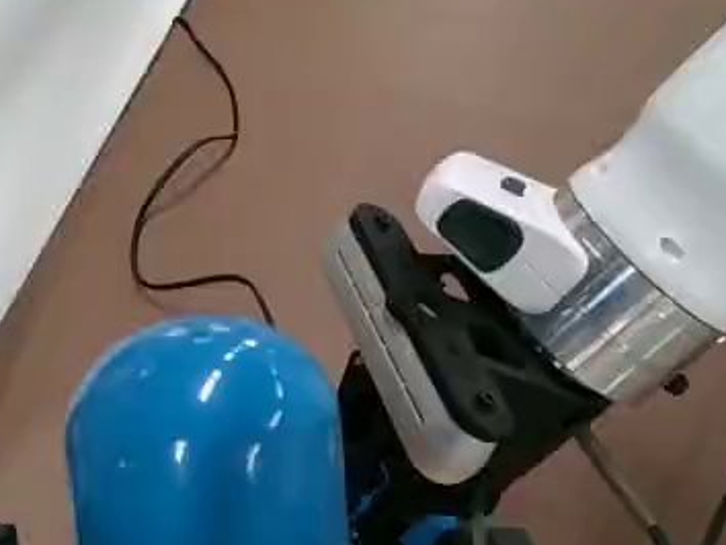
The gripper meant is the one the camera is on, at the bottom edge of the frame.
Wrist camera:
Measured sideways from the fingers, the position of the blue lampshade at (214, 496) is 0.006 meters left.
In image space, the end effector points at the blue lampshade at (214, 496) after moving up.
